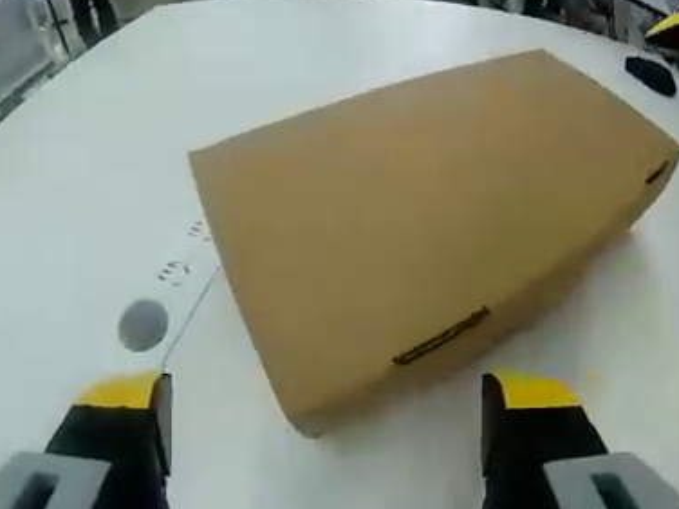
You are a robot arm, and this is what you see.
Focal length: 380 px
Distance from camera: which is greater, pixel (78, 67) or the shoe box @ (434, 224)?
pixel (78, 67)
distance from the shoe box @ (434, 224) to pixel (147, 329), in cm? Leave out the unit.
20.0
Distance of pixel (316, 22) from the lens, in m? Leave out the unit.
0.535
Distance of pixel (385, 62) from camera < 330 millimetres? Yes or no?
No
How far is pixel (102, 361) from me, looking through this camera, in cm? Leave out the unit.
22.1
